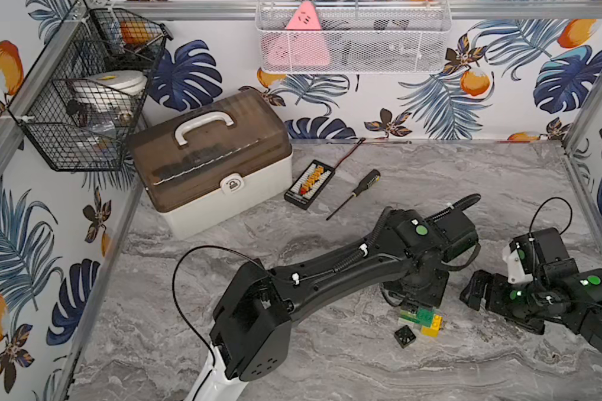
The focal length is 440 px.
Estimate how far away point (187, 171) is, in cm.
88.5
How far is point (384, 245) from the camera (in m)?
0.567
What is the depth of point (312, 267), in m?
0.531
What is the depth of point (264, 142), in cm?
98.0
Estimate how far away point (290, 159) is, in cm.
102.9
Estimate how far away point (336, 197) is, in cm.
111.6
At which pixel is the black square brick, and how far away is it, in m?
(404, 337), 0.872 m
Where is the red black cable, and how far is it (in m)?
(360, 142), 1.234 m
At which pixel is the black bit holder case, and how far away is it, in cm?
(309, 183), 111.4 cm
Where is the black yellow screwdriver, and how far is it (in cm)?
(366, 182), 111.6 cm
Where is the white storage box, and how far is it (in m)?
(206, 166), 0.901 m
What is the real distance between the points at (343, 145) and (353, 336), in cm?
53.9
